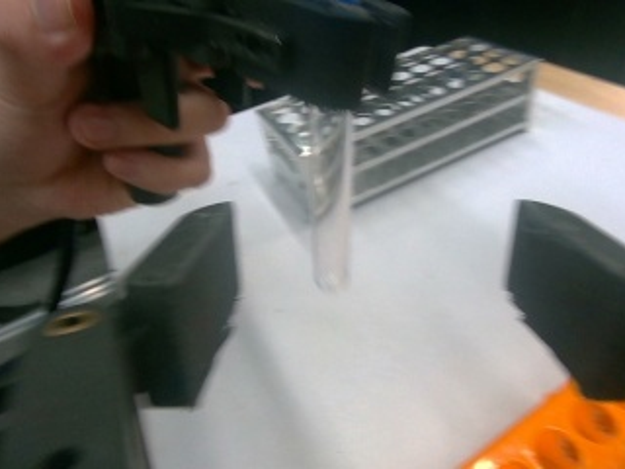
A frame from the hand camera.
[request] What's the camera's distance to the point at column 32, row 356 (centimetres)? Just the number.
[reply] 6.3
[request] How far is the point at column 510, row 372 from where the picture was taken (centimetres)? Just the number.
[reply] 24.1
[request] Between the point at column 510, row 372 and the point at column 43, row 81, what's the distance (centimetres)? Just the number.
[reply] 26.6
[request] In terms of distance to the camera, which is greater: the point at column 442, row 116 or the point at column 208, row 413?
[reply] point at column 442, row 116
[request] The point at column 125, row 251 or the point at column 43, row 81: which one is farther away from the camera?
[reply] point at column 125, row 251
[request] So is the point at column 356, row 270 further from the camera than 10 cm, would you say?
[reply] Yes
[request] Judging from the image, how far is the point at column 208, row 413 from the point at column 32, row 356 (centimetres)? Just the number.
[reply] 22.0
